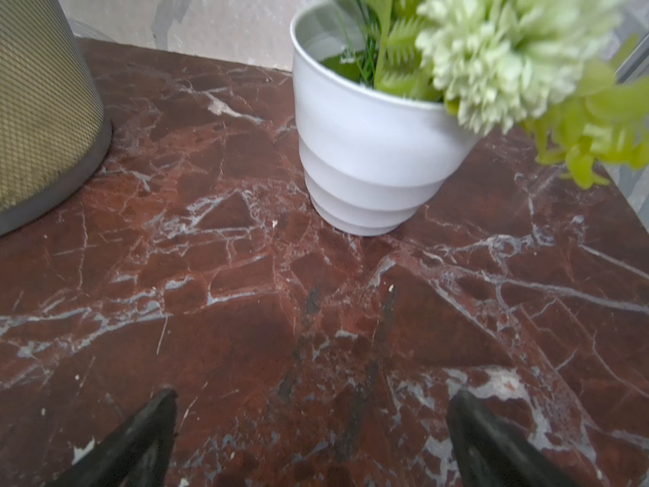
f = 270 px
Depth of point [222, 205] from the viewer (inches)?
8.9 in

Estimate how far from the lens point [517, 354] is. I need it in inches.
7.5 in

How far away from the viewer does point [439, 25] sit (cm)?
10.0 cm

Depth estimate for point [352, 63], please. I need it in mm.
201 mm

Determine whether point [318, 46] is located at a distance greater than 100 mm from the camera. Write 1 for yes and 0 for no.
1

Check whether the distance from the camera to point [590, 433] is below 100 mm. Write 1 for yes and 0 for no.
0

